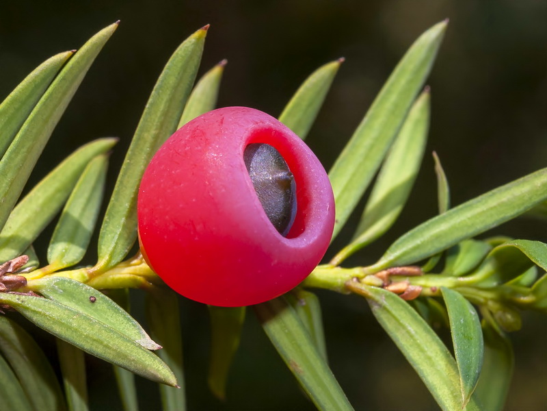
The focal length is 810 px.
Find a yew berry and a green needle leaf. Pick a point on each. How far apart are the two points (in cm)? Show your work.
Yew berry: at (234, 208), depth ~ 3.8 cm
Green needle leaf: at (146, 147), depth ~ 4.7 cm
Difference across the image ~ 0.7 cm
Depth difference = 4.7 - 3.8 = 0.9 cm
Straight-line distance = sqrt(difference across the image**2 + depth difference**2) = sqrt(0.7**2 + 0.9**2) = 1.1 cm
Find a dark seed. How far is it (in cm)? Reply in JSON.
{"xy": [272, 184], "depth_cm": 4.0}
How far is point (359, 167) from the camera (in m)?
0.052
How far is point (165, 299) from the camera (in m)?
0.048
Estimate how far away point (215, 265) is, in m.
0.039
